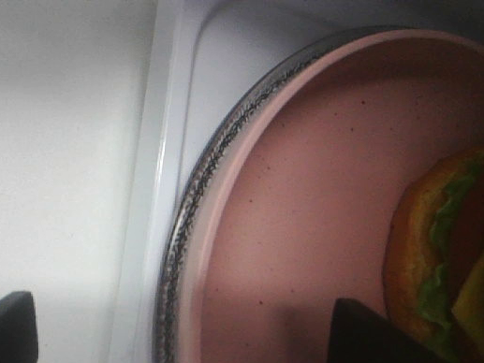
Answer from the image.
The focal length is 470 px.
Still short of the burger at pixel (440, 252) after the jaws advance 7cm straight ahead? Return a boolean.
False
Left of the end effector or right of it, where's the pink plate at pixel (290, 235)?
right
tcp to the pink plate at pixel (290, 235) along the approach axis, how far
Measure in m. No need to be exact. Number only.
0.06
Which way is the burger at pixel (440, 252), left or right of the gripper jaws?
right
